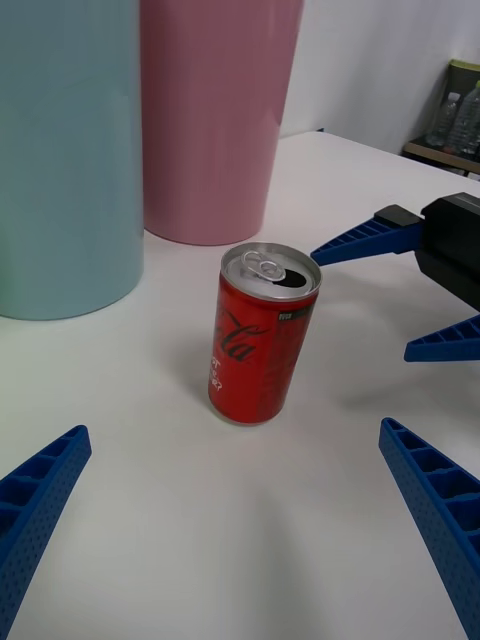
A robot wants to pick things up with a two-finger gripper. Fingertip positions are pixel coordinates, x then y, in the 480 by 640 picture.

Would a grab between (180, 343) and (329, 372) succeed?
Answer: No

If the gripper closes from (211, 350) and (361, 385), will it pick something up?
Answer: No

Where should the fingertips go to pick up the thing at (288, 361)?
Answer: [[199, 298], [329, 324]]

